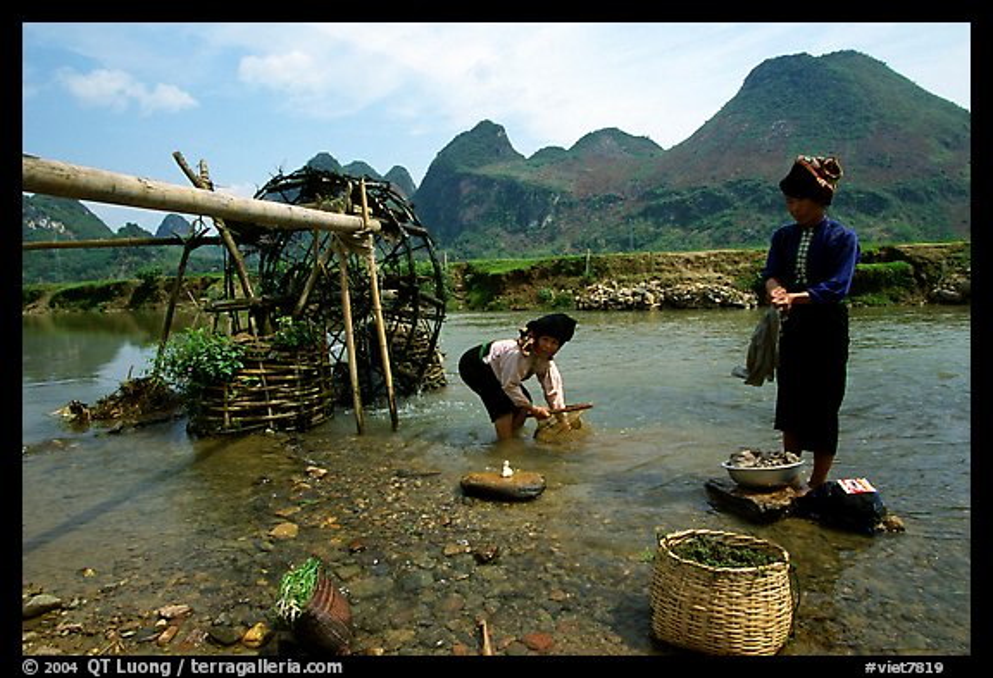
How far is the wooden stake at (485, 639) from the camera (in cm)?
328.1
